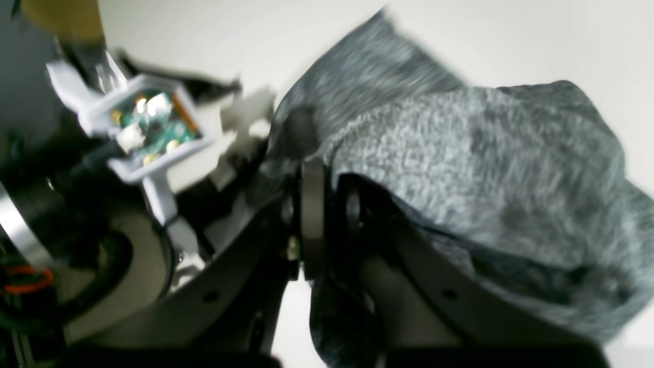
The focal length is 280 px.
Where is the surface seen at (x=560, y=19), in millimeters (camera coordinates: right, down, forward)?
(135, -96, 160)

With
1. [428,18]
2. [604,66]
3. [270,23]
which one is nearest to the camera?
[604,66]

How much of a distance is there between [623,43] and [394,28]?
0.130 metres

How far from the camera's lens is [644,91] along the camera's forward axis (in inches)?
5.38

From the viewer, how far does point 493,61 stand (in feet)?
0.563

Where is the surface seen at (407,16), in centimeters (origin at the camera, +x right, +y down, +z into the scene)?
(5.8, -12.2, 20.3)

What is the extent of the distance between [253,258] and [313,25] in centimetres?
23.3

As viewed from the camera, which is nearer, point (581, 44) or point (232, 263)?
point (232, 263)

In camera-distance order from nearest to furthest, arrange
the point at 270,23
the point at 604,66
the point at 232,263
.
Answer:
the point at 232,263, the point at 604,66, the point at 270,23

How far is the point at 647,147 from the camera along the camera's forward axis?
0.132m

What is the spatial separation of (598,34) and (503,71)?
48mm

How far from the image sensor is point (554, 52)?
15.8cm

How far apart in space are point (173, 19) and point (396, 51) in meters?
0.297

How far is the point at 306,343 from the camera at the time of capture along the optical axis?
18.3 cm

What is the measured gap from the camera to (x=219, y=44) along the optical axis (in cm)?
29.3

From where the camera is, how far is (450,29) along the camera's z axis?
18.7cm

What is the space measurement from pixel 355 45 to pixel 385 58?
0.028 m

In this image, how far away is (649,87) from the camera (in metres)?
0.136

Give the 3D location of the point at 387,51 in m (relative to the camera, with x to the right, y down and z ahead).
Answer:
(0.042, -0.096, 0.202)

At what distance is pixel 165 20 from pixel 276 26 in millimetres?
188

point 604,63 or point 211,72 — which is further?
point 211,72

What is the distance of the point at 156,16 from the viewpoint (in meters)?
0.359

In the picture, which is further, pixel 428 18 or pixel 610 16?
pixel 428 18
